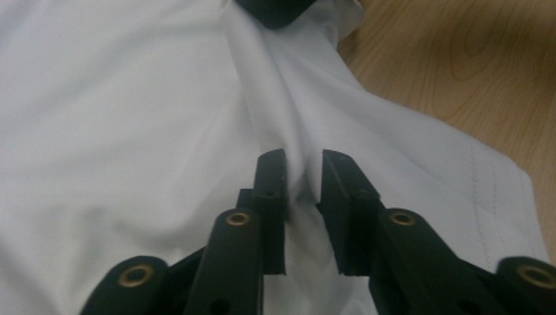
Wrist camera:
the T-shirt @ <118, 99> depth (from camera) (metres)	0.143
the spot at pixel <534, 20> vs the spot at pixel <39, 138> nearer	spot at pixel <39, 138>
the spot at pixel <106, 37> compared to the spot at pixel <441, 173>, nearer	spot at pixel <441, 173>
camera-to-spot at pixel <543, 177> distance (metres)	0.131
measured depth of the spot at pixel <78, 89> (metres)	0.144
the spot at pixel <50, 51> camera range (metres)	0.154
